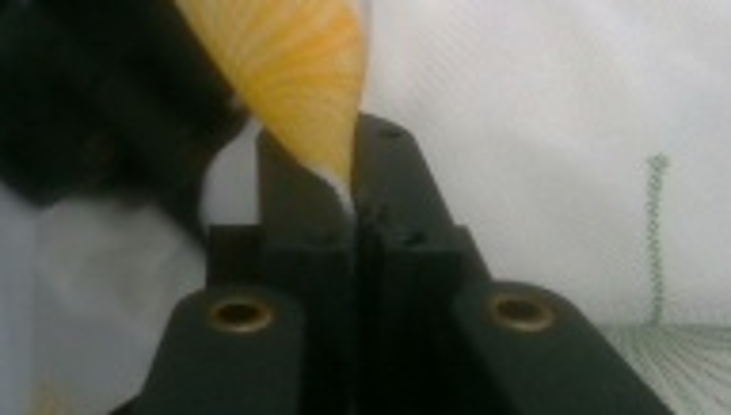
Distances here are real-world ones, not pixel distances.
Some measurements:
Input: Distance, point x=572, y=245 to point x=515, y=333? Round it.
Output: About 11 cm
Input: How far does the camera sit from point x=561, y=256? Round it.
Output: About 17 cm
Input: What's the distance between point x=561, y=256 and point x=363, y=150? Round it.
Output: About 8 cm
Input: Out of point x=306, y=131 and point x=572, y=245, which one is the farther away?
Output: Point x=572, y=245
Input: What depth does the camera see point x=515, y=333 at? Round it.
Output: About 7 cm
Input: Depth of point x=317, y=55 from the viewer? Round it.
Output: About 11 cm
